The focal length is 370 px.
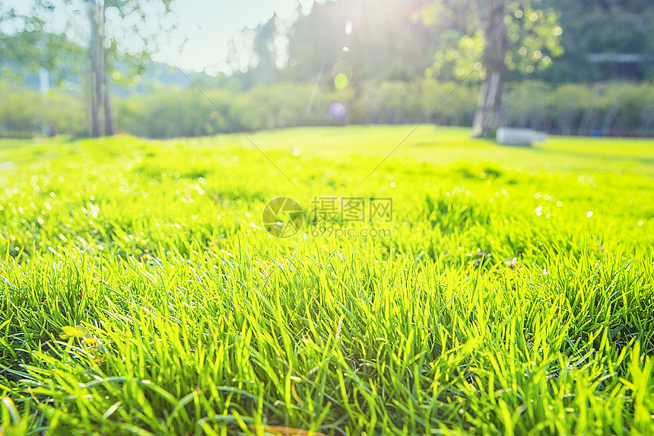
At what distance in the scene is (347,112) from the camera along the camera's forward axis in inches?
327

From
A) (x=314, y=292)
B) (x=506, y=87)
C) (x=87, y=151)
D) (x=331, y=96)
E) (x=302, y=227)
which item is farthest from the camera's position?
(x=506, y=87)

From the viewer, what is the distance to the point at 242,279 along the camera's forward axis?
1375 millimetres

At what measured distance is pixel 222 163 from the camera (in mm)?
6078

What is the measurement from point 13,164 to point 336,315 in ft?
33.1

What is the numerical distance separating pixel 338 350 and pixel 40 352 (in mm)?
844

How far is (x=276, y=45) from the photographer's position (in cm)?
496

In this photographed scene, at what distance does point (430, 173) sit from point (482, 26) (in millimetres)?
19371

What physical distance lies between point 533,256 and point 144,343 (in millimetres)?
1800

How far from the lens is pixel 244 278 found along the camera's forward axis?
4.59 ft

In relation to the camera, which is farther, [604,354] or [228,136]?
[228,136]

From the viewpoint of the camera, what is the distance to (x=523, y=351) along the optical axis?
107cm

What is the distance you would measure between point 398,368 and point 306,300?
0.40 m

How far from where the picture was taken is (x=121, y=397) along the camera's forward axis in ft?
2.83

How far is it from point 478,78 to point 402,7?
51.4ft

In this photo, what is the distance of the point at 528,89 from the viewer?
3828 cm

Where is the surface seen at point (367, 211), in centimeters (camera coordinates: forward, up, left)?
(305, 6, -34)

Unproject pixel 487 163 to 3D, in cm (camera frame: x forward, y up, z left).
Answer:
(609, 91, -267)

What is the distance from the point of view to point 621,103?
121 ft

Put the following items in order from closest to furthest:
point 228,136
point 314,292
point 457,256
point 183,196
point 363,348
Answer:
1. point 363,348
2. point 314,292
3. point 457,256
4. point 183,196
5. point 228,136

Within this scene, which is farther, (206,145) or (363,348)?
(206,145)

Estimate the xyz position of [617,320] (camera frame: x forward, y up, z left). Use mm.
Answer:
(1310, -367, -1037)

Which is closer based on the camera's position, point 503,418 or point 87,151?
point 503,418
